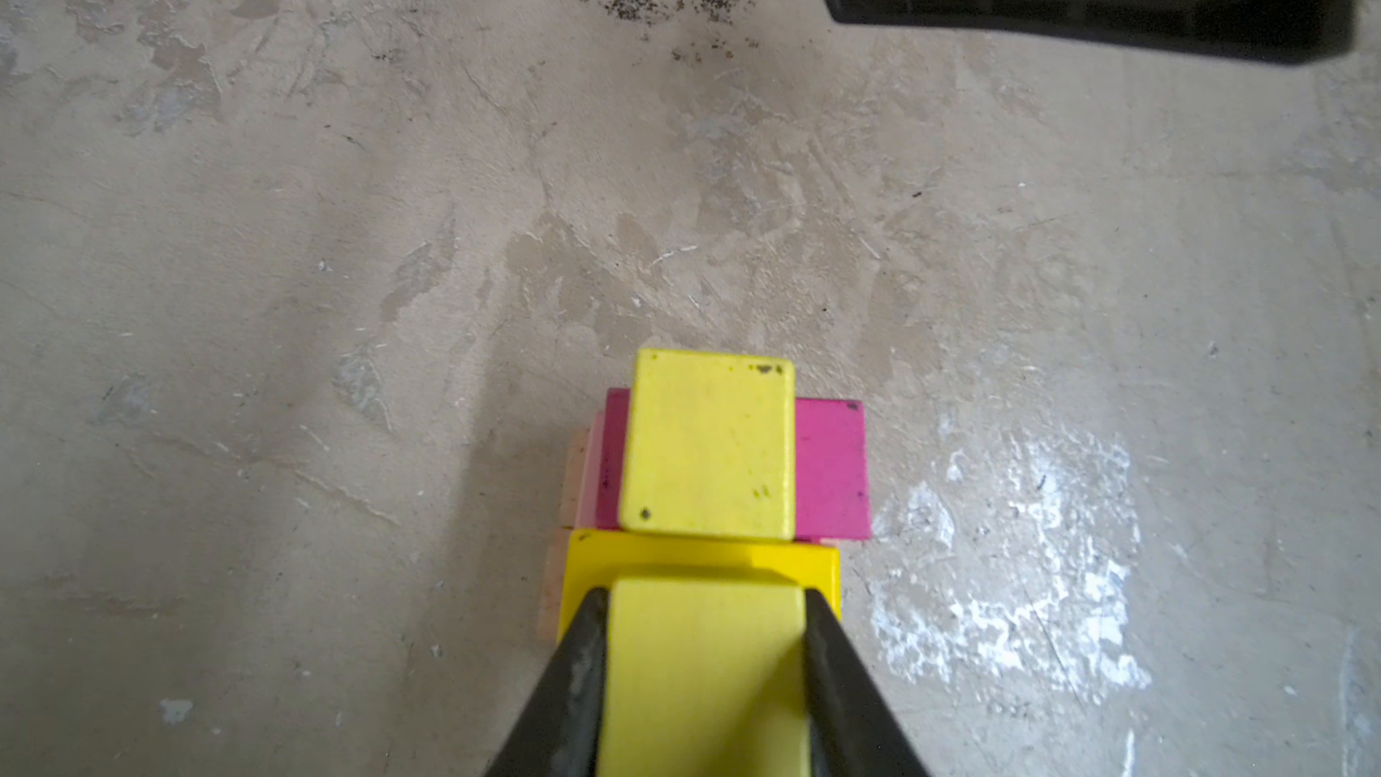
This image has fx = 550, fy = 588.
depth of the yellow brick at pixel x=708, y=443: 9.5 cm
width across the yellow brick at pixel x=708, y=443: 2.9 cm
